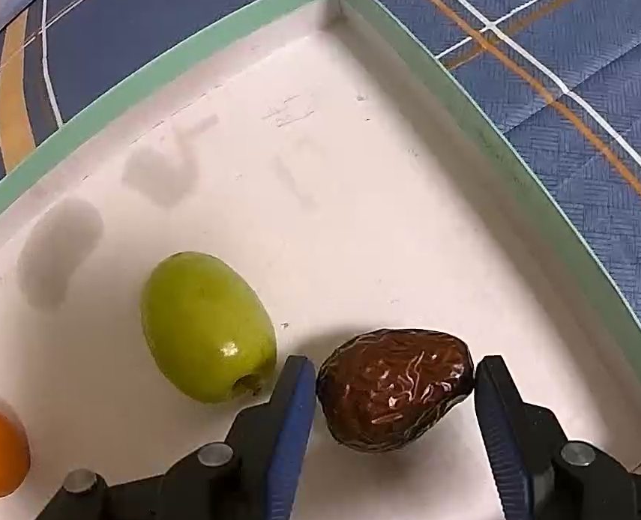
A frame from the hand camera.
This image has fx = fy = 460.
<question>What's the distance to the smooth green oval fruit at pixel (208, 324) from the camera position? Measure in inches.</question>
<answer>4.9 inches, roughly.</answer>
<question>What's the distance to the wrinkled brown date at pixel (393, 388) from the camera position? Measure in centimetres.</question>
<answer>About 11.1 centimetres from the camera.</answer>
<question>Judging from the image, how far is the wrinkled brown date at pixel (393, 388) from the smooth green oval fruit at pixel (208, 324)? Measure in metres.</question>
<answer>Roughly 0.053 metres.</answer>
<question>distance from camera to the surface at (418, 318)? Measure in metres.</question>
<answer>0.145 metres from the camera.</answer>
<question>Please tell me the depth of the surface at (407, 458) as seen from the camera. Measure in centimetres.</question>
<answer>About 13.3 centimetres.</answer>
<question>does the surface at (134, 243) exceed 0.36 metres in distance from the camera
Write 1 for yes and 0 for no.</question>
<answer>0</answer>
